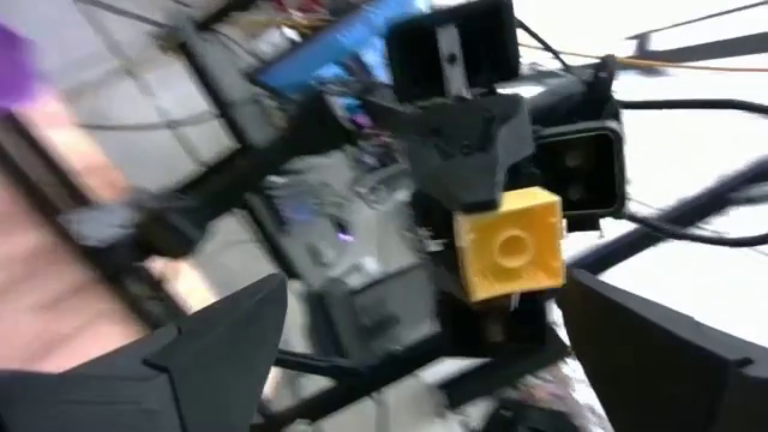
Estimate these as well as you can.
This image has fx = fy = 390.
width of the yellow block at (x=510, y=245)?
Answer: 3.3 cm.
